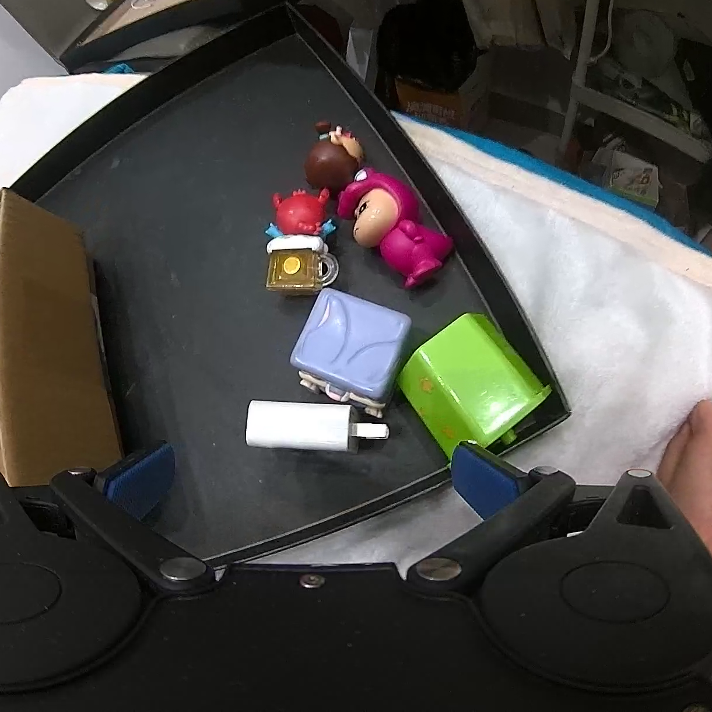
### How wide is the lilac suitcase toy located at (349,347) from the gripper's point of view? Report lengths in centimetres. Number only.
4.5

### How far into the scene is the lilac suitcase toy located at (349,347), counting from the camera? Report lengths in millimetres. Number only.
189

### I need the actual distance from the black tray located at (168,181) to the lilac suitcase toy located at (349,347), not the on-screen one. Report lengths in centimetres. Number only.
20.9

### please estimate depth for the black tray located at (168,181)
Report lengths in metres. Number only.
0.302

